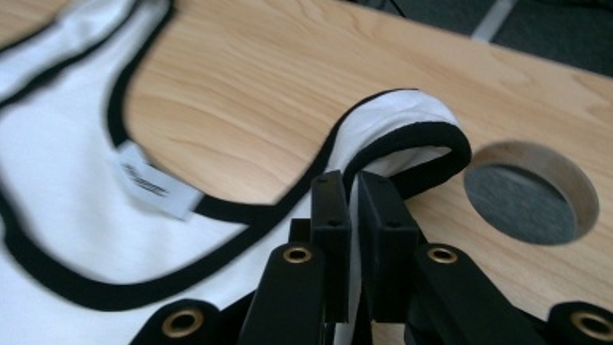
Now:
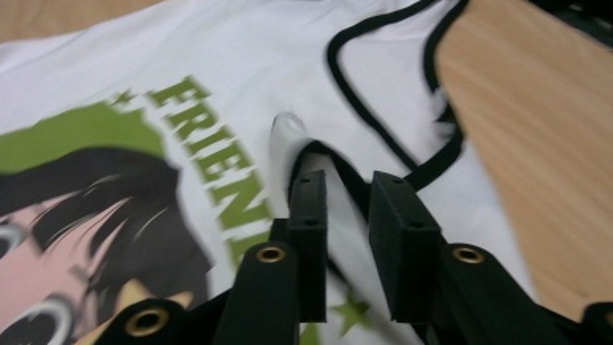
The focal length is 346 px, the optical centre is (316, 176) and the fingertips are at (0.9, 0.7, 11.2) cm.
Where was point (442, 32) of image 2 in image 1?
[143, 54]
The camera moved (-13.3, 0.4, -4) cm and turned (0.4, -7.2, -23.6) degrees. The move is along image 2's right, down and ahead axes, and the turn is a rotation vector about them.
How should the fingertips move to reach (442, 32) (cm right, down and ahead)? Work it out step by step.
In image 1: (143, 54)
Lens distortion: small
Without the rotation = (143, 54) rotated by (-0.4, 7.2, 23.6) degrees = (252, 14)
Shift in x = 252 - 442 = -190 px
Pixels from centre = 252 - 316 = -64 px
Depth = (focal length * move right - pixels from centre * move ahead) / shift = (346 * (-13.3) - (-64) * (-4)) / (-190) = (-4601.8 - 256) / (-190) = -4857.8 / (-190) = 25.6 cm
Right of the camera ≈ 9.5 cm
Down from the camera ≈ -10.8 cm
From the fingertips = (right, down, depth) - fingertips = (9.5, -10.8, 25.6) - (0.9, 0.7, 11.2) = (8.6, -11.5, 14.4) cm
Between the fingers? no
